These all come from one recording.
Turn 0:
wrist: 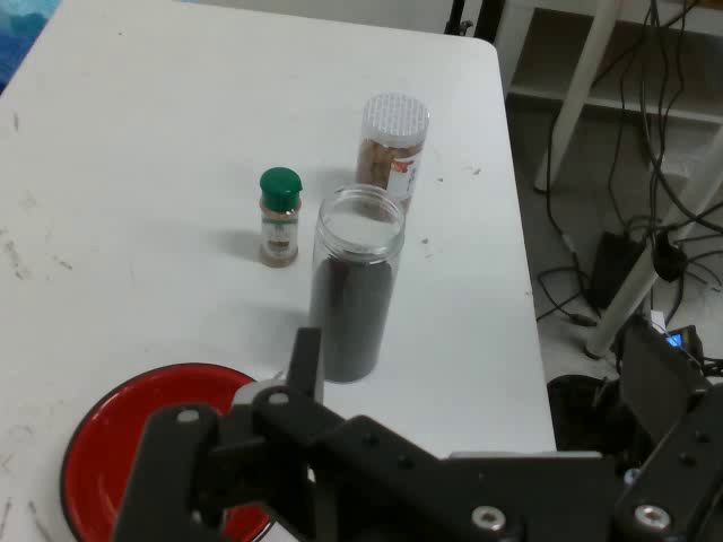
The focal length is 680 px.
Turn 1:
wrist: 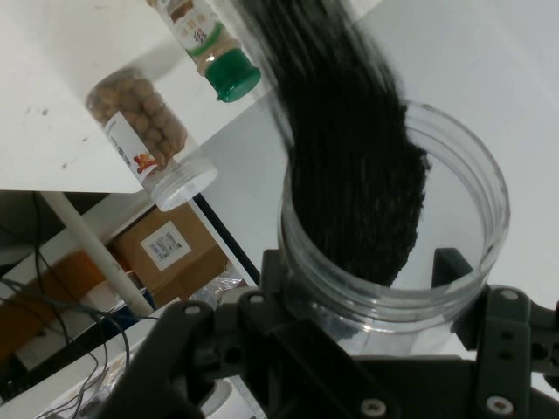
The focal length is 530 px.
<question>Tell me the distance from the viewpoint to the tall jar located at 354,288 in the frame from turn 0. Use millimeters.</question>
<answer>I'd say 487 mm.</answer>
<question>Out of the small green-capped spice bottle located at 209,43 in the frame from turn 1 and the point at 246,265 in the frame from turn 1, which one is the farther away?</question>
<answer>The point at 246,265 in the frame from turn 1 is farther.</answer>
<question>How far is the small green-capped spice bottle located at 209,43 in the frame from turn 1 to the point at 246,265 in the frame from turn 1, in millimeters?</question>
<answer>Best guess: 686 mm.</answer>
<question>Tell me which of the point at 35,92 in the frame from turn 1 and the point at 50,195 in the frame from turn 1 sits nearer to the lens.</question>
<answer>The point at 35,92 in the frame from turn 1 is the nearer one.</answer>
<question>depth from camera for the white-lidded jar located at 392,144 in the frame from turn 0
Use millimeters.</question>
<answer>Approximately 640 mm.</answer>
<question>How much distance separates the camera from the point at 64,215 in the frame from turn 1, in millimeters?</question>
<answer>1201 mm.</answer>
